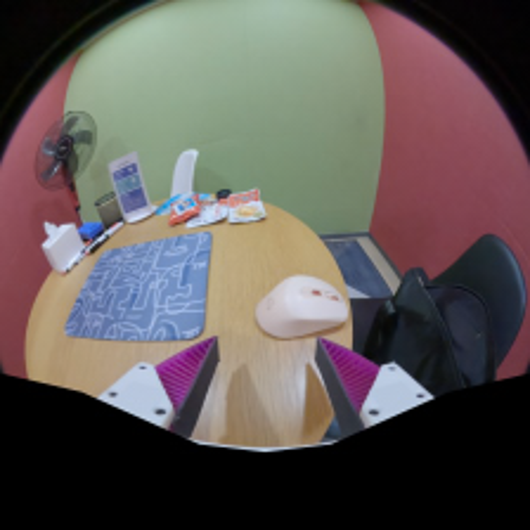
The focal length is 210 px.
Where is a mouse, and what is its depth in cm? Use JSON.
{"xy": [299, 306], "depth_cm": 22.5}
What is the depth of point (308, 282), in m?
0.25
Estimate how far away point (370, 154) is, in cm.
118.2
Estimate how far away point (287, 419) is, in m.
0.16
